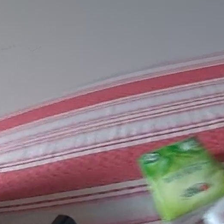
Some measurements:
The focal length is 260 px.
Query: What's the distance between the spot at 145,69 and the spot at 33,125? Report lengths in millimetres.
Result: 212 millimetres
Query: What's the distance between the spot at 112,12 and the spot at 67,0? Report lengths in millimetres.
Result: 80 millimetres
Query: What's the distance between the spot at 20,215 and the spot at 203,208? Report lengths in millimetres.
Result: 179 millimetres
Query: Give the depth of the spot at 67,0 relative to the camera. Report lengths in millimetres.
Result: 407 millimetres
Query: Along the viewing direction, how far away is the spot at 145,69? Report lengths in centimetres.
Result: 45.5 centimetres
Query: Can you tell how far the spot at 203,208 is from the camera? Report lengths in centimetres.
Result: 14.4 centimetres
